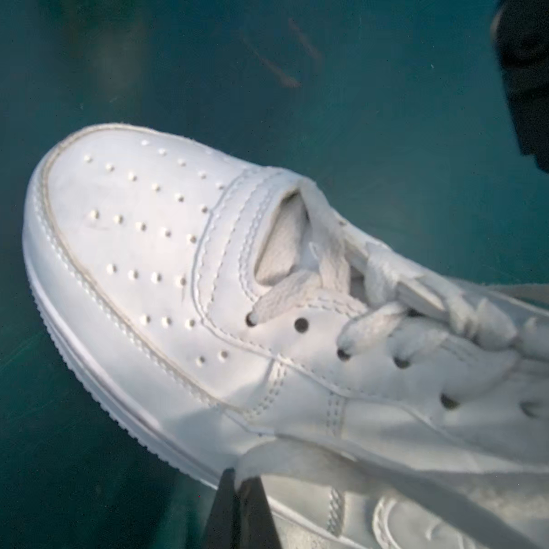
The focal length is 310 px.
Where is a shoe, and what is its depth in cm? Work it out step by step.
Location: (432, 412)
Endpoints: (292, 524), (398, 254)
Size in pixels = √((398 - 292)² + (524 - 254)²) = 290 px
True size ≈ 7.9 cm
Depth = focal length × true size / size in pixels = 310 × 7.9 / 290 = 8.4 cm
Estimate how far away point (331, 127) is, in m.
0.207
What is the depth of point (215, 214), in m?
0.097
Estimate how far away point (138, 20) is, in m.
0.184
